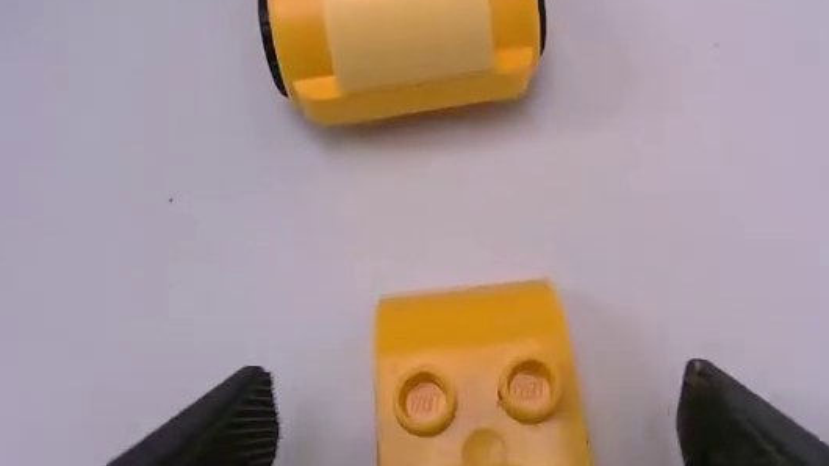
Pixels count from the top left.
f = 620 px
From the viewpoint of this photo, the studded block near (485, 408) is 9.0 centimeters away.
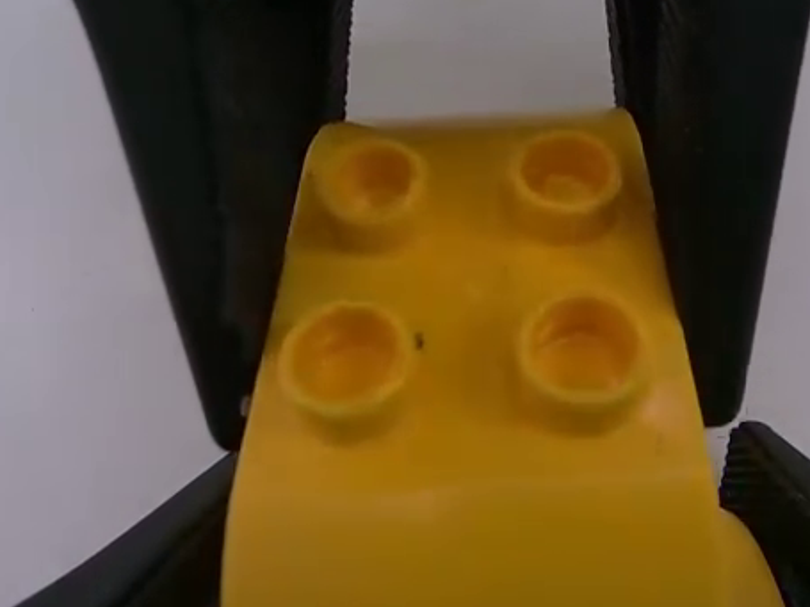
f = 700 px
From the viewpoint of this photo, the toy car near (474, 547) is 4.7 centimeters away.
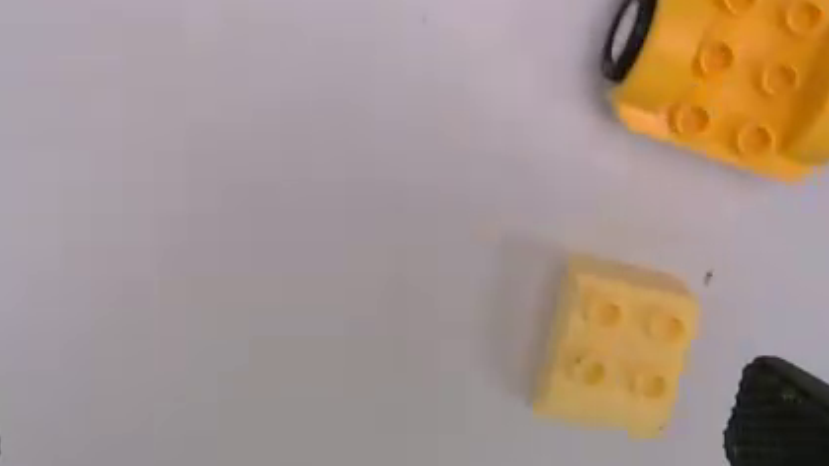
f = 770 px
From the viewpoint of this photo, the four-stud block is 20.2 centimeters away.
